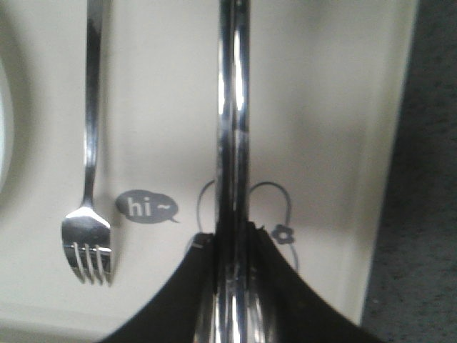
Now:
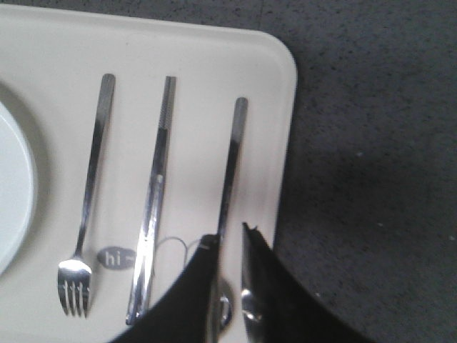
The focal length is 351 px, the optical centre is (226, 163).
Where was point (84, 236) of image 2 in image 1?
[94, 177]
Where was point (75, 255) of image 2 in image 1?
[83, 204]
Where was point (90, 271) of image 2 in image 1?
[108, 225]
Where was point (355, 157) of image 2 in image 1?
out of view
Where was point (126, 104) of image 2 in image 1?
out of view
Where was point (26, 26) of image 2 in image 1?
out of view
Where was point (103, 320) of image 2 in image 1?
[132, 287]
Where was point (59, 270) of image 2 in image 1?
[63, 225]
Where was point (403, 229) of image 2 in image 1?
out of view
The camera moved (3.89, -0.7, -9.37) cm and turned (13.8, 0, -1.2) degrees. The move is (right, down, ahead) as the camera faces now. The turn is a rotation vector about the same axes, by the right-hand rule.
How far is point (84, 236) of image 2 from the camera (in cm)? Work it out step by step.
Match in image 1: (94, 177)
Lens distortion: small
Corrected for the turn = (94, 177) rotated by (-13.8, 0, 1.2) degrees = (88, 261)
Parallax in y = 261 - 236 = 25 px
Pixels from centre = 261 - 163 = 98 px
Depth = (focal length * move down - pixels from centre * move ahead) / parallax = (351 * (-0.7) - 98 * (-9.37)) / 25 = (-245.7 - (-918.26)) / 25 = 672.56 / 25 = 26.9 cm
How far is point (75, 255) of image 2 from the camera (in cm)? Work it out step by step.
Match in image 1: (83, 204)
Lens distortion: small
Corrected for the turn = (83, 204) rotated by (-13.8, 0, 1.2) degrees = (73, 291)
Parallax in y = 291 - 255 = 36 px
Pixels from centre = 291 - 163 = 128 px
Depth = (focal length * move down - pixels from centre * move ahead) / parallax = (351 * (-0.7) - 128 * (-9.37)) / 36 = (-245.7 - (-1199.36)) / 36 = 953.66 / 36 = 26.5 cm
